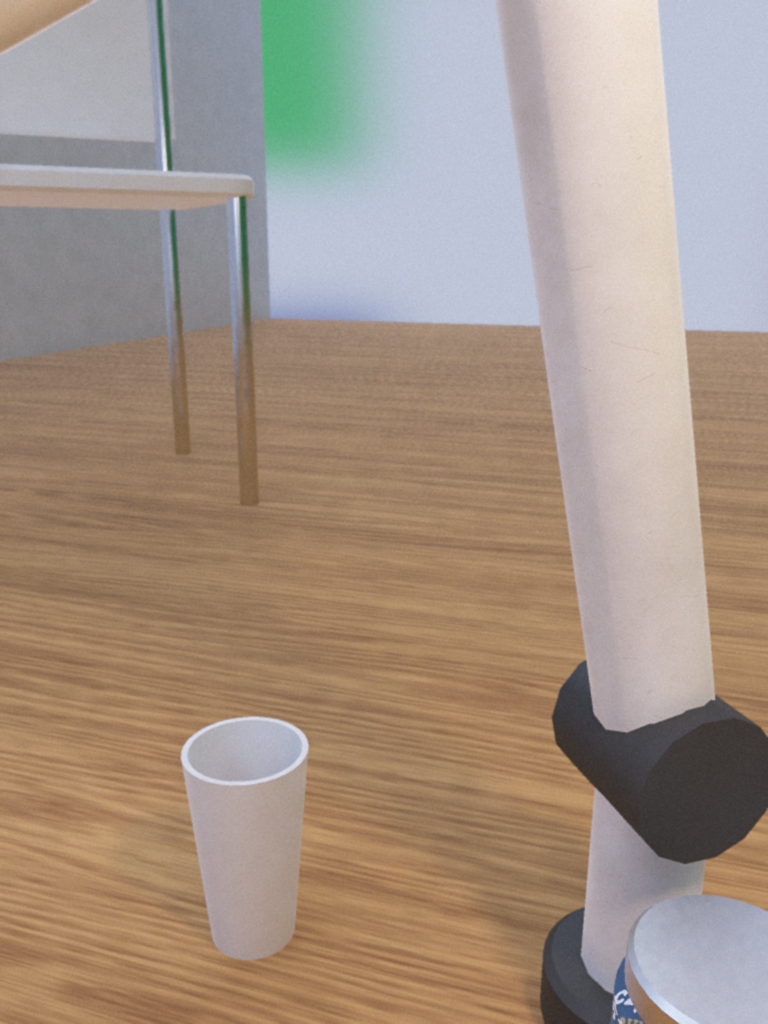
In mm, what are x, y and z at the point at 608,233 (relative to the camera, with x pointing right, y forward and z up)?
(74, 291, 92)

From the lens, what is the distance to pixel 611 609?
34.5 centimetres

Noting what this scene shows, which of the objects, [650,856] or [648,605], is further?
[650,856]

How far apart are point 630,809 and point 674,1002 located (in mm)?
90

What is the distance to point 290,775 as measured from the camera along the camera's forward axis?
0.439m

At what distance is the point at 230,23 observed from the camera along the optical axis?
4258mm

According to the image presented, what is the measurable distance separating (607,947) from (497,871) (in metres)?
0.140

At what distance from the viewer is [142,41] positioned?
4.705 ft

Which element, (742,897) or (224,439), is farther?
(224,439)

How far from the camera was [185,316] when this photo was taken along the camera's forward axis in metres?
4.108

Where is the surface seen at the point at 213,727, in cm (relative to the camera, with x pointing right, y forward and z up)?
(-9.3, 47.8, -11.7)

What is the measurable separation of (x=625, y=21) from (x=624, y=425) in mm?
128

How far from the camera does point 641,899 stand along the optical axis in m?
0.384

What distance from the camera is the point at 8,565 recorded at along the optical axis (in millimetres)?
1054

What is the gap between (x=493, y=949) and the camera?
1.560 feet

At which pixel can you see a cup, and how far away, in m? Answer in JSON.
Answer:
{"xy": [248, 829], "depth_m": 0.437}

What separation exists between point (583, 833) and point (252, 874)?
0.233m

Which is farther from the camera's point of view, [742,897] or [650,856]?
[742,897]
